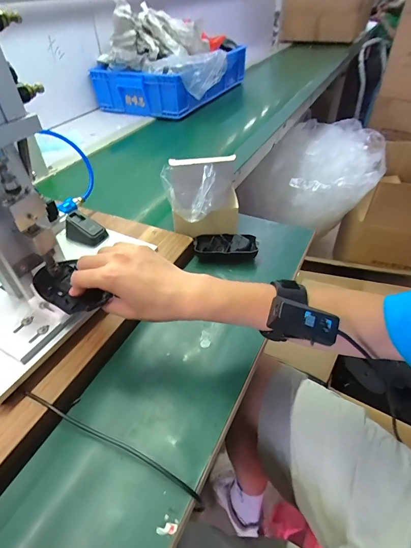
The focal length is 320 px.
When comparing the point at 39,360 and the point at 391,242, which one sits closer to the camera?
the point at 39,360

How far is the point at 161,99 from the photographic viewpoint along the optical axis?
44.26 inches

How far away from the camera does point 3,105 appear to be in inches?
10.88

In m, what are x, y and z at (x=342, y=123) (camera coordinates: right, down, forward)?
(0.667, -0.736, 1.558)

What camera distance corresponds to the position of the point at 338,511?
0.434 metres

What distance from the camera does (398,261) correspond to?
137.0cm

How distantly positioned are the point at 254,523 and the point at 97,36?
158.6cm

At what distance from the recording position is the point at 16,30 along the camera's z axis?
0.987m

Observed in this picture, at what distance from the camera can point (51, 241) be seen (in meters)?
0.379

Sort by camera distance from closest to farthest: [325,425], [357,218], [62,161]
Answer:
[325,425]
[62,161]
[357,218]

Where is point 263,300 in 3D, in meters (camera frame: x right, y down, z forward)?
(0.064, 0.029, 0.352)

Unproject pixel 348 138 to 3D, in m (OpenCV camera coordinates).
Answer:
(0.677, -0.641, 1.509)

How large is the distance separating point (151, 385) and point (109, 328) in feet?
0.307

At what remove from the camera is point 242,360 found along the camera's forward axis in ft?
1.411

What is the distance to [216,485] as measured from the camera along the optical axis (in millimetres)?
899

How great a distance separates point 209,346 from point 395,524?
0.326 meters

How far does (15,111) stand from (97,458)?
35.1 cm

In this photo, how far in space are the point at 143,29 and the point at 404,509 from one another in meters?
1.381

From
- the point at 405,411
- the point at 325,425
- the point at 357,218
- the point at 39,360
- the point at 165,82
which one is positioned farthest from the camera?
the point at 357,218

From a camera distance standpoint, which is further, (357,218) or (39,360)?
(357,218)

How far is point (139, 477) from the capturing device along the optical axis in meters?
0.330

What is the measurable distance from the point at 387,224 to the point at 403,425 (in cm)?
84.0

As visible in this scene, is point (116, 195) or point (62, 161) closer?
point (62, 161)
